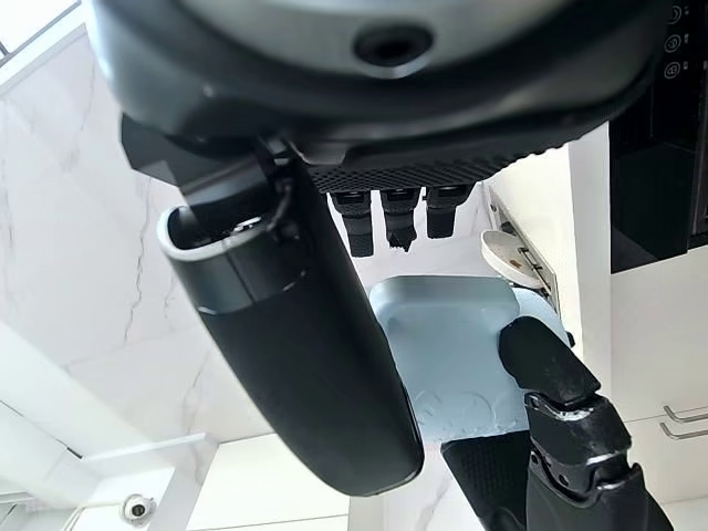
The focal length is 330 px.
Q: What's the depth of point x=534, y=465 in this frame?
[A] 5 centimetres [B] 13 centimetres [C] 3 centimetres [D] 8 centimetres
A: [B] 13 centimetres
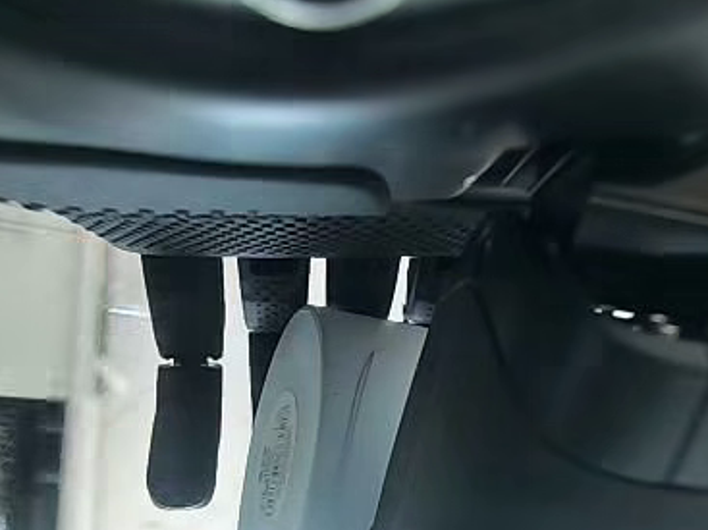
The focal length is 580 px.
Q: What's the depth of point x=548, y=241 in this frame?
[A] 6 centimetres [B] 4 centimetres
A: [A] 6 centimetres
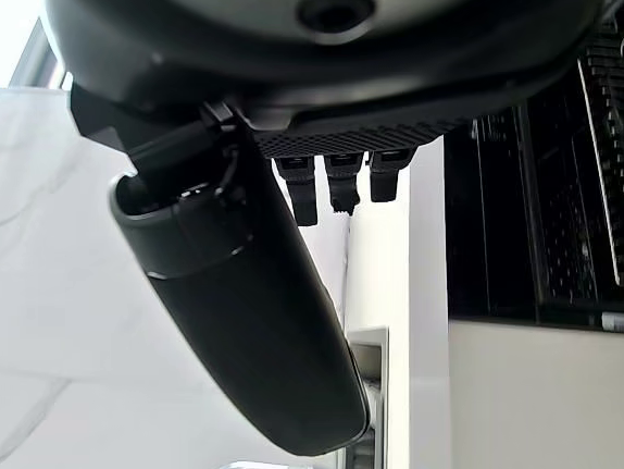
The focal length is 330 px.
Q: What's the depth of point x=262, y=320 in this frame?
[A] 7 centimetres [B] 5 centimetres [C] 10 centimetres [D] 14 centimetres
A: [A] 7 centimetres
